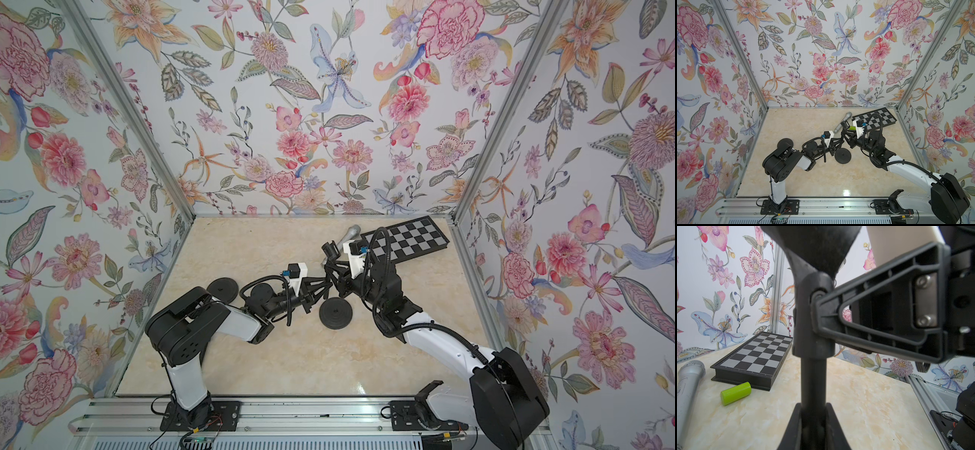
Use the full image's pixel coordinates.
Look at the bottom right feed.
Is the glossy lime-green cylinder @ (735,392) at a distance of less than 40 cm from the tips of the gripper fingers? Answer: Yes
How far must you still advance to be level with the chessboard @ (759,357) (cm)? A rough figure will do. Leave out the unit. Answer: 28
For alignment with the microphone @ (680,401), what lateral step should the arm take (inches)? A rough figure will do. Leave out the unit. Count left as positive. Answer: 10
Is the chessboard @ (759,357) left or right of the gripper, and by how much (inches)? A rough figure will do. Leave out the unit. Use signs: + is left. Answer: 7
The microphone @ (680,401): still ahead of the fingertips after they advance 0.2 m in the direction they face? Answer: No
